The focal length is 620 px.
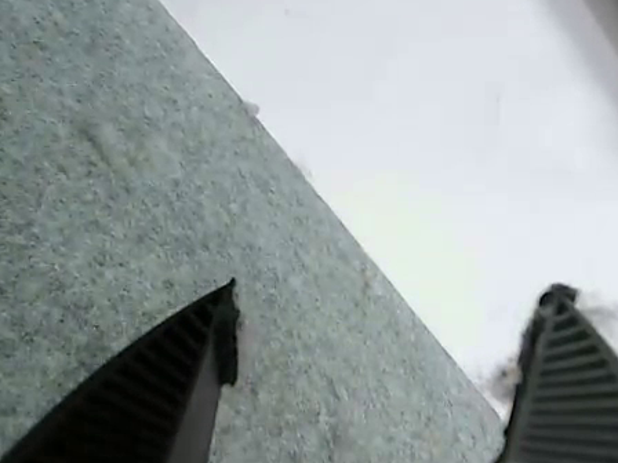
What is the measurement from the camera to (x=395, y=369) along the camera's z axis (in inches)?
17.20

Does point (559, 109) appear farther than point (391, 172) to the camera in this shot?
No

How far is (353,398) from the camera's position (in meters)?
0.38

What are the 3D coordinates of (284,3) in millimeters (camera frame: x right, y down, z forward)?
(-16, -155, 417)

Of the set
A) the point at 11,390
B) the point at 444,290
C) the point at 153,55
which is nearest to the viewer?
the point at 11,390

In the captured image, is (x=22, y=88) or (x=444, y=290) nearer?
(x=22, y=88)

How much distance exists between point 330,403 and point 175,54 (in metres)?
0.24

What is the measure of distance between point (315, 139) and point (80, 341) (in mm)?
270

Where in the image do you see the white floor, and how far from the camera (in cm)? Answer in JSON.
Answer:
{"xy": [417, 64], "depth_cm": 42.3}

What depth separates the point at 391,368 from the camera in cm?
43.4

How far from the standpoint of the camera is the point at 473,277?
495 millimetres

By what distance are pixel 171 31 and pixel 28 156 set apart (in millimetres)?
191

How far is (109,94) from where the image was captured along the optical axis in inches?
12.76

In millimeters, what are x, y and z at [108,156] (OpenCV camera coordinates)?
(-99, -37, 299)

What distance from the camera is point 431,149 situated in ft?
1.48

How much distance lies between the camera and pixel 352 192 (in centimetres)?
47.7

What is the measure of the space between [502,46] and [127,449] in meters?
0.39

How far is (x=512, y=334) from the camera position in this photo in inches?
20.27
